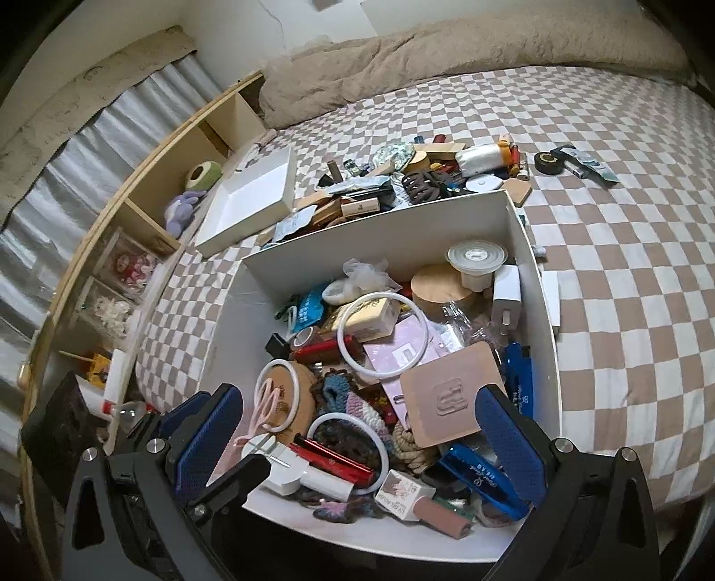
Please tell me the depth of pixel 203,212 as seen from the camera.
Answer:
roughly 0.781 metres
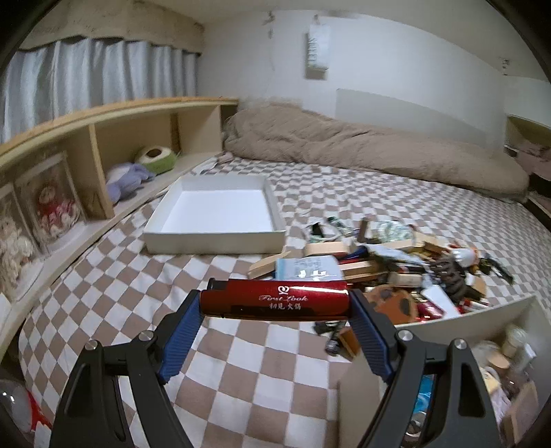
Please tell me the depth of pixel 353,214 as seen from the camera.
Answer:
roughly 0.539 metres
